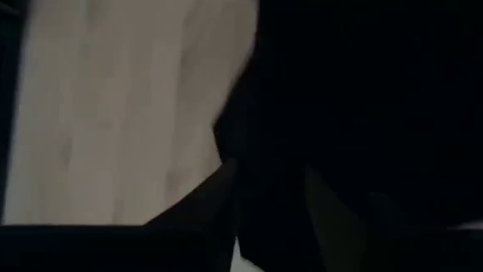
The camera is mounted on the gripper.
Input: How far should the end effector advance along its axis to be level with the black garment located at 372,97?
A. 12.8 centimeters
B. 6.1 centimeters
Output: A
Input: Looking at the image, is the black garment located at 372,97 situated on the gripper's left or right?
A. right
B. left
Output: A
